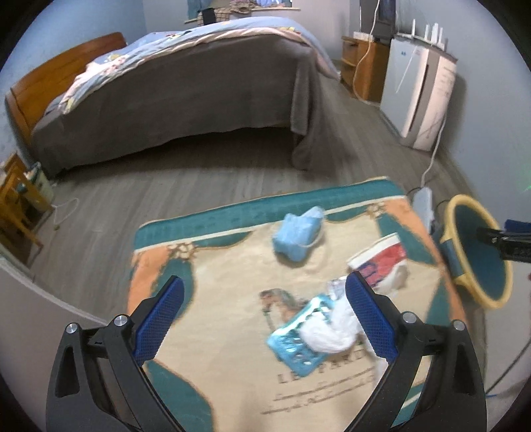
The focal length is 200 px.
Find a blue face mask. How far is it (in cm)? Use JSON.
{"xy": [297, 236], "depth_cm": 27.5}
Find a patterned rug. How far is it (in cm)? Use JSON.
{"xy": [232, 332], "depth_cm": 23.1}
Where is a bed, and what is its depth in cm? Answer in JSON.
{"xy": [186, 86], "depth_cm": 57.8}
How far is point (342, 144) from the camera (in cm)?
86.0
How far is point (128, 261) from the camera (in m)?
0.552
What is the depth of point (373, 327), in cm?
7.2
